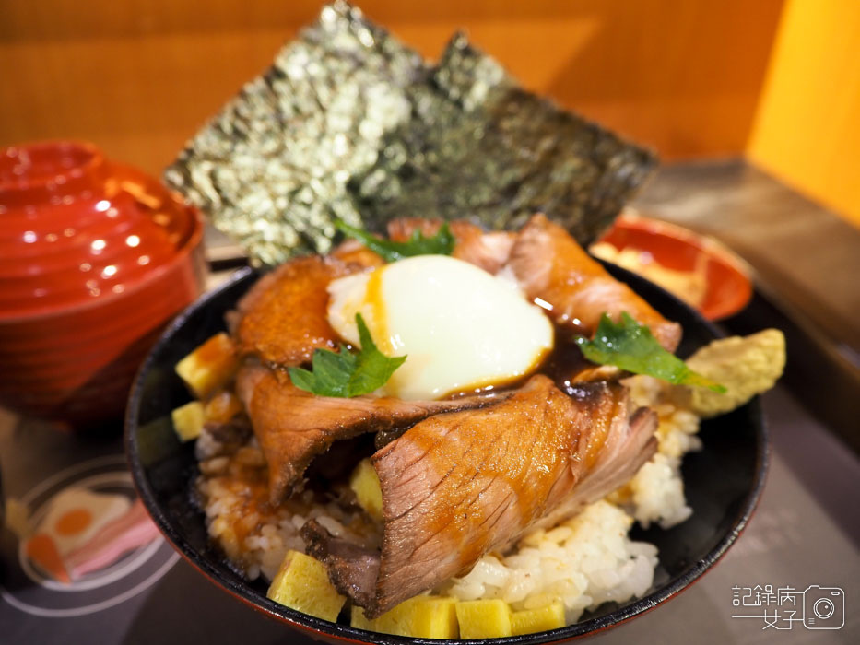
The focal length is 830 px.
| the green leaf garnish at 639,352 observed depth | 20cm |
| the sliced roast beef at 488,483 depth estimate | 16cm |
| est. distance the sliced roast beef at 488,483 to the point at 251,462 | 7cm |
